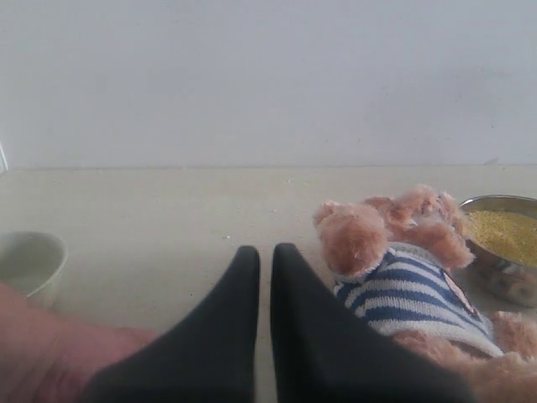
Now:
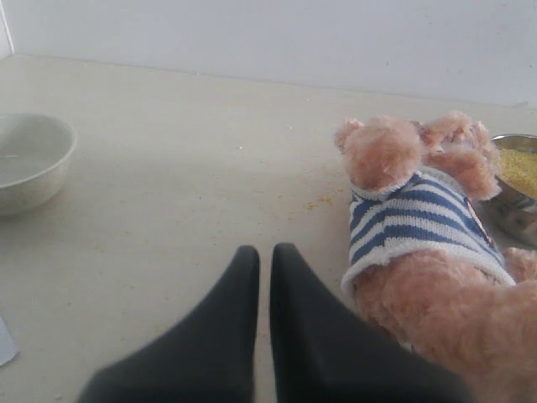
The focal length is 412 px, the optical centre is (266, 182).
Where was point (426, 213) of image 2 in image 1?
[403, 292]
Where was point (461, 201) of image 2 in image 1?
[437, 273]
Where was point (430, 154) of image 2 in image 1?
[402, 230]
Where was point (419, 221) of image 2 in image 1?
[396, 301]
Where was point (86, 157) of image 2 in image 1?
[77, 267]
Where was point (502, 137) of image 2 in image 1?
[471, 201]
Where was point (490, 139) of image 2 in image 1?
[458, 207]
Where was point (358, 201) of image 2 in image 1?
[340, 284]
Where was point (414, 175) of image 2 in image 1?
[388, 253]
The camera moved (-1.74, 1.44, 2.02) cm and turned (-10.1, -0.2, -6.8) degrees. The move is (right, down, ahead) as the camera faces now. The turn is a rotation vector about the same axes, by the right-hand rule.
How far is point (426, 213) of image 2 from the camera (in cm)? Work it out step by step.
In image 1: (403, 292)
Lens distortion: small
With the camera's turn undone = (403, 292) rotated by (10.1, 0.2, 6.8) degrees = (391, 232)
Parallax in x = 391 − 426 = -35 px
Pixels from centre = 391 − 266 = 125 px
Depth = (focal length × move right − pixels from centre × move ahead) / parallax = (412 × (-1.74) − 125 × 2.02) / (-35) = (-716.88 − 252.5) / (-35) = -969.38 / (-35) = 27.7 cm
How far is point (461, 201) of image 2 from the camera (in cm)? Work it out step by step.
In image 1: (437, 273)
Lens distortion: small
With the camera's turn undone = (437, 273) rotated by (10.1, 0.2, 6.8) degrees = (427, 218)
Parallax in x = 427 − 461 = -34 px
Pixels from centre = 427 − 266 = 161 px
Depth = (focal length × move right − pixels from centre × move ahead) / parallax = (412 × (-1.74) − 161 × 2.02) / (-34) = (-716.88 − 325.22) / (-34) = -1042.1 / (-34) = 30.6 cm
